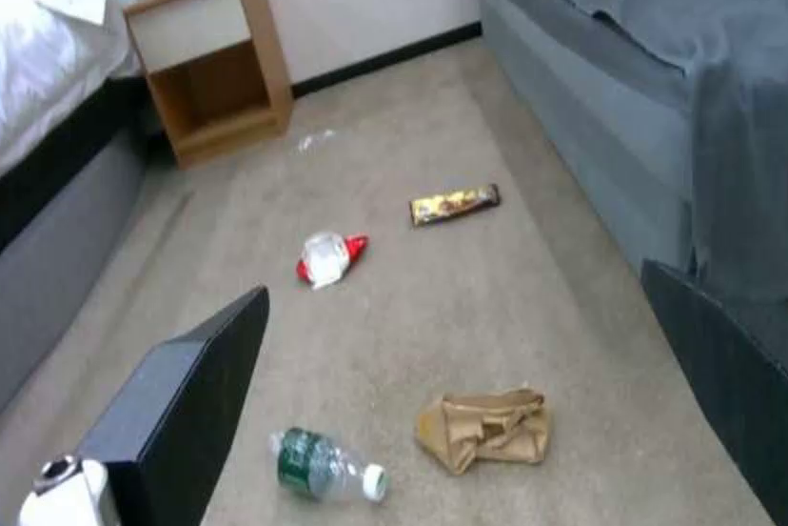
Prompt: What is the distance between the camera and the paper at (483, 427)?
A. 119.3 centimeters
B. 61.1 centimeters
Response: B

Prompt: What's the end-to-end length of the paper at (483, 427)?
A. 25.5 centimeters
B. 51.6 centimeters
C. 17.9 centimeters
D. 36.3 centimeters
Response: C

